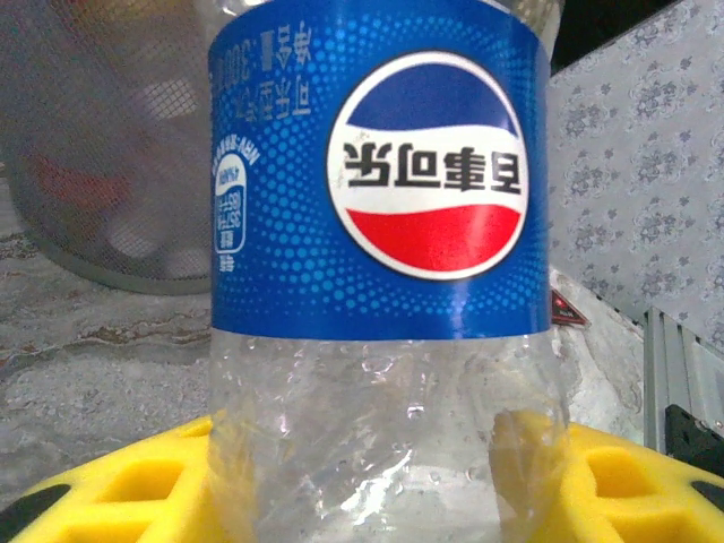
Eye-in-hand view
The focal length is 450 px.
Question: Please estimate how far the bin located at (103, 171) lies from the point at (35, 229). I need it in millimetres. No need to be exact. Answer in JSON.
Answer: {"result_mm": 87}

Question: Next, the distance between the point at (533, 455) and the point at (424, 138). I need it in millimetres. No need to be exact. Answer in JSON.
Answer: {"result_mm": 46}

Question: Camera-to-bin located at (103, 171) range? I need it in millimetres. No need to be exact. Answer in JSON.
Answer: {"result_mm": 274}

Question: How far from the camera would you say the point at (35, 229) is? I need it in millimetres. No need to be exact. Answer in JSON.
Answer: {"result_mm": 312}

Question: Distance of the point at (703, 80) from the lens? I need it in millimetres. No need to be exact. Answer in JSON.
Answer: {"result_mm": 524}

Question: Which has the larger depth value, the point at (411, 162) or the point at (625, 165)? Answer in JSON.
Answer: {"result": "point at (625, 165)"}

